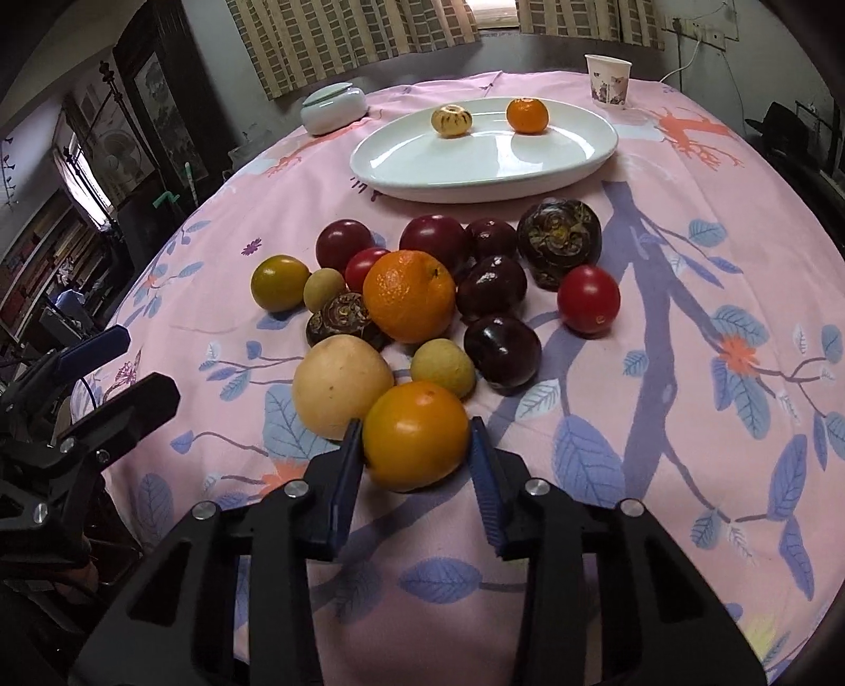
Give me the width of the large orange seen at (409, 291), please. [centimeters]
Approximately 4.2 centimeters
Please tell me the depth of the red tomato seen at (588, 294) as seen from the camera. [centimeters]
Approximately 12.6 centimeters
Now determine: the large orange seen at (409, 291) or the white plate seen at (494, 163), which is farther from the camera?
The white plate
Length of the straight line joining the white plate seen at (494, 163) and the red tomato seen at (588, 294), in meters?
Approximately 0.189 meters
